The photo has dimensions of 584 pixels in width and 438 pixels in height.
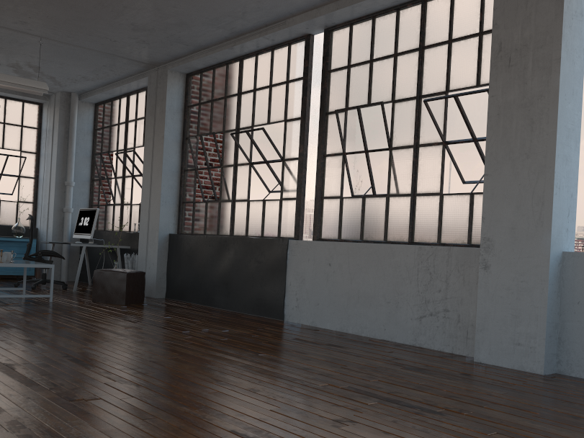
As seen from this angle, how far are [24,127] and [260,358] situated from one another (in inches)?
340

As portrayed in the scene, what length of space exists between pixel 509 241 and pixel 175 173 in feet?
17.4

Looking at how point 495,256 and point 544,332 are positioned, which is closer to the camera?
point 544,332

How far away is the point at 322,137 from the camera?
6.86m

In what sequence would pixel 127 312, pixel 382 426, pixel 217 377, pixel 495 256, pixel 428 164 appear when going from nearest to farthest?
pixel 382 426 < pixel 217 377 < pixel 495 256 < pixel 428 164 < pixel 127 312

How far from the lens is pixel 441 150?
5.75m

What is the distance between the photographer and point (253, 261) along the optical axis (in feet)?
24.3

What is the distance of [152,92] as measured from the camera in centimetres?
917

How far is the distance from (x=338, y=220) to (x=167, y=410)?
12.9 feet

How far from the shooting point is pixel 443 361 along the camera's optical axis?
4.86m

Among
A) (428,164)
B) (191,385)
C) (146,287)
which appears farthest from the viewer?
(146,287)

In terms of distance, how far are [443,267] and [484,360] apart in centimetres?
89

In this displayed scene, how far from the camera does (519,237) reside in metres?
4.77

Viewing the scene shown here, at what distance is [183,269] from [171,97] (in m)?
2.41

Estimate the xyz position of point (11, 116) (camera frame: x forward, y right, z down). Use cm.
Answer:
(1120, -497, -182)

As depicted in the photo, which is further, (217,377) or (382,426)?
(217,377)

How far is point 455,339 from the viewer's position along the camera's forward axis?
532 centimetres

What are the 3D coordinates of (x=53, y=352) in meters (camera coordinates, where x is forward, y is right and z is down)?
(4.25, -1.62, 0.91)

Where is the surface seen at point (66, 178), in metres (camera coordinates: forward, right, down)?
(10.93, -3.89, -0.70)

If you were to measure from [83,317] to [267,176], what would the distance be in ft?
9.21

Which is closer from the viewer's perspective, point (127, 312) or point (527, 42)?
point (527, 42)

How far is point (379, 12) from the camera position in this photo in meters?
6.39

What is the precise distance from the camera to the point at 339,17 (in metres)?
6.61
